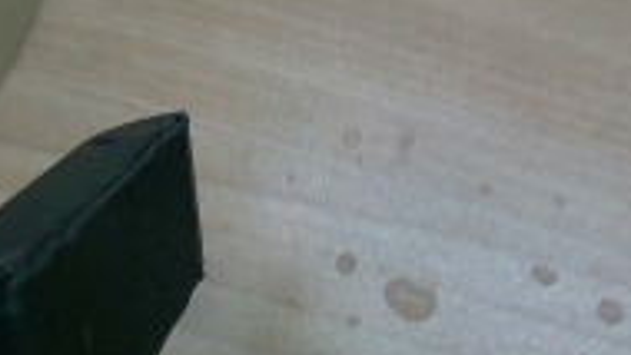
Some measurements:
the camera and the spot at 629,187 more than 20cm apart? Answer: no
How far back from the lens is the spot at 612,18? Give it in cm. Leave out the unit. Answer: 12.5
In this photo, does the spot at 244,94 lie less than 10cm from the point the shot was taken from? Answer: no
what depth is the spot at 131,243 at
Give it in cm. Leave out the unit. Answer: 7.9
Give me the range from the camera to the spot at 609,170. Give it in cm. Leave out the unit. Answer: 11.6
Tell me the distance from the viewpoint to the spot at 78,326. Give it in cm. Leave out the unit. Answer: 7.1
